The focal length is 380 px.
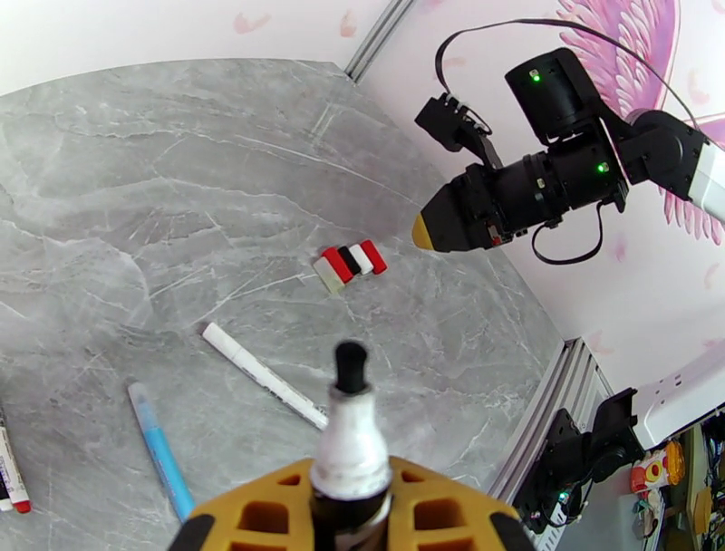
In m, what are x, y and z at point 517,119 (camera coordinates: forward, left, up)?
(0.588, -0.296, 0.300)

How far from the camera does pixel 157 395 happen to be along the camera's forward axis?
24.5 cm

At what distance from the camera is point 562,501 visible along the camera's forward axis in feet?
1.237

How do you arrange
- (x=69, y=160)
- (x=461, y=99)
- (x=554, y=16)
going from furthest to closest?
(x=461, y=99), (x=554, y=16), (x=69, y=160)

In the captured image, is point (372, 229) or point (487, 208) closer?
point (487, 208)

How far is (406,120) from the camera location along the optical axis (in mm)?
720

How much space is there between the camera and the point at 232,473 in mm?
244

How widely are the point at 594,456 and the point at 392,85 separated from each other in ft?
2.447

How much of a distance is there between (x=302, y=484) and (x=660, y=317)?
736mm

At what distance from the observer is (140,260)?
29.1 centimetres

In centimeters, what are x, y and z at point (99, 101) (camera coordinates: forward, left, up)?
(34.4, 31.9, 23.0)

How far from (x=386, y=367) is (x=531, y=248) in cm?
42.6

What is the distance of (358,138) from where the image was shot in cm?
56.8

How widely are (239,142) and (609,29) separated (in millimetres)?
642

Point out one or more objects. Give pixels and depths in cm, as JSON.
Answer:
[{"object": "white barrel", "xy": [352, 436], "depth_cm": 5.7}]

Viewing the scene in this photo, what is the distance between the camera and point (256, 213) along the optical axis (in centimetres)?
38.4

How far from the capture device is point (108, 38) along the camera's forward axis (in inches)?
13.12

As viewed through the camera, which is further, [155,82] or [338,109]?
[338,109]
